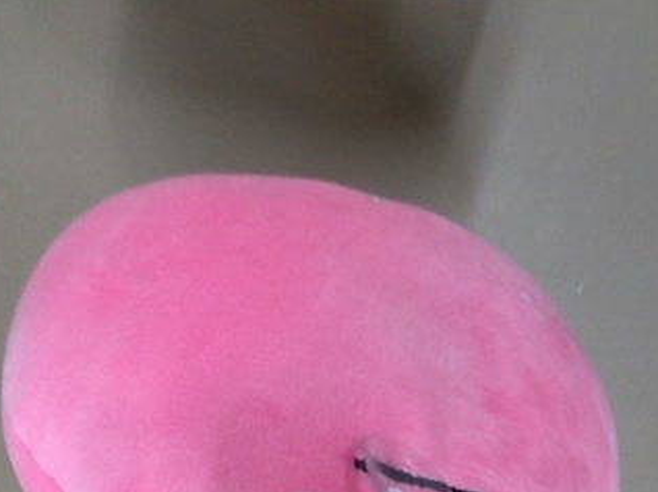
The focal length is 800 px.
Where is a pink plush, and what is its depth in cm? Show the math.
Location: (226, 342)
Opposite edges: (4, 387), (615, 468)
Size in the image = sqrt((615 - 4)^2 + (468 - 387)^2) = 616 px
True size ≈ 15.1 cm
Depth = focal length * true size / size in the image = 800 * 15.1 / 616 = 19.6 cm
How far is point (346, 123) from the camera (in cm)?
44.7
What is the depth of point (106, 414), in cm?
18.3
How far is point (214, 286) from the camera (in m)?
0.200
